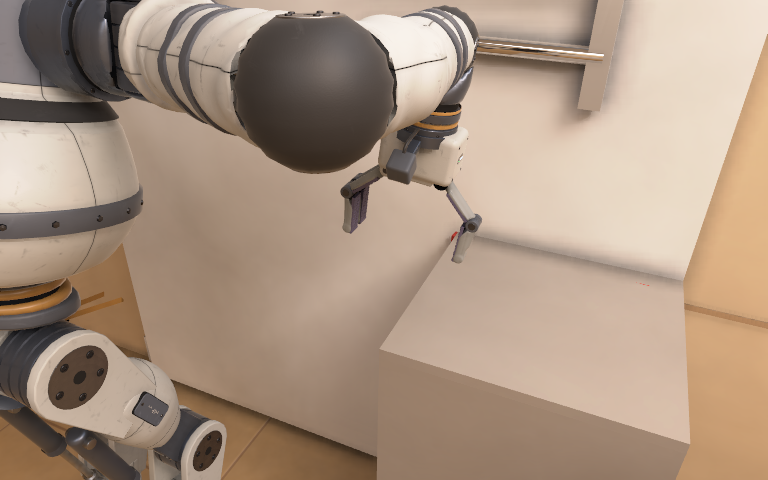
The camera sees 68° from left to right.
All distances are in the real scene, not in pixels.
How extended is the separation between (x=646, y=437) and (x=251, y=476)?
1001 millimetres

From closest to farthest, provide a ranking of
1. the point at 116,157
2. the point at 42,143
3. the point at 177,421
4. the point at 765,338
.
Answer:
1. the point at 42,143
2. the point at 116,157
3. the point at 177,421
4. the point at 765,338

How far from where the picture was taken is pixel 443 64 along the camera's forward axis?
364 millimetres

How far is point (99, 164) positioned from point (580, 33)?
62.5 cm

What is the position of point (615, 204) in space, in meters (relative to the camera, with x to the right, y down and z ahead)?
(0.351, -0.054, 0.857)

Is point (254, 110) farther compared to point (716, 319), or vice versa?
point (716, 319)

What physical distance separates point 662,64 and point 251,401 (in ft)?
3.975

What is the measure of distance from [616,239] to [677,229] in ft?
0.282

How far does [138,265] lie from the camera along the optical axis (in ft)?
4.611

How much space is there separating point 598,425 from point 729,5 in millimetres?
530

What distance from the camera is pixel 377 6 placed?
2.842 feet

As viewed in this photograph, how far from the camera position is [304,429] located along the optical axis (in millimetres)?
1437

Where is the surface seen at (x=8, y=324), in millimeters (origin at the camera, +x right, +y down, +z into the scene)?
(-409, 92, 616)

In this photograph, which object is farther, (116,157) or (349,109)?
(116,157)

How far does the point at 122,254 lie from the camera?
1.511m

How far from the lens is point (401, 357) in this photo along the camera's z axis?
0.709 metres

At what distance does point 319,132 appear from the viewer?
28.8 cm

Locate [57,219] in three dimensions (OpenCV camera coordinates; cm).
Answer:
(-30.7, -1.9, 53.1)

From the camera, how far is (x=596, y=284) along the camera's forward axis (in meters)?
0.855

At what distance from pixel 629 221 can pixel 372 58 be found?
0.686 meters

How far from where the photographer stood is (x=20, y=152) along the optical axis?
0.519 meters

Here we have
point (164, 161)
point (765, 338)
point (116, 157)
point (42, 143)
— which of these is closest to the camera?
point (42, 143)

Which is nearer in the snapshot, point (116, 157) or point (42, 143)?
point (42, 143)
